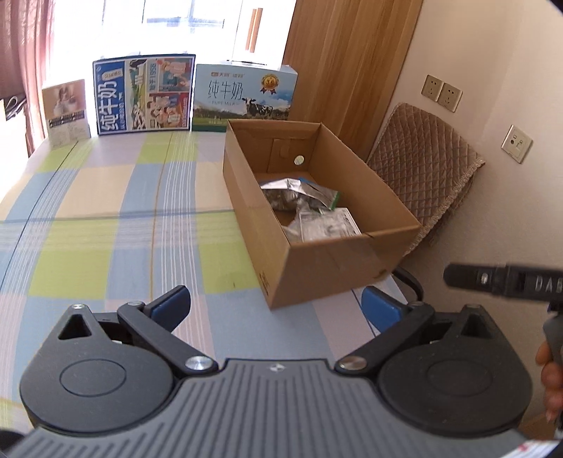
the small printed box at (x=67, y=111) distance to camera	47.0 centimetres
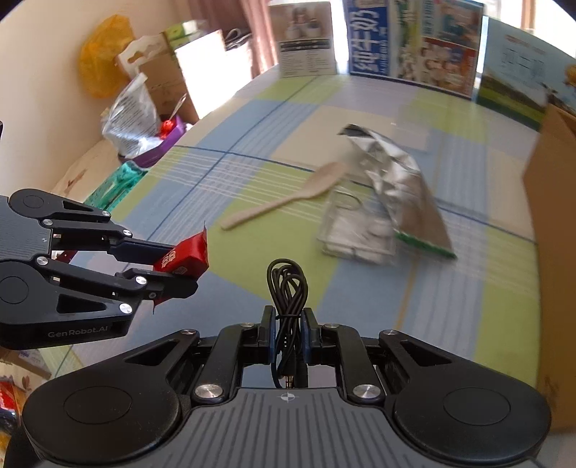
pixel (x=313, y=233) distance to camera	26.6 centimetres
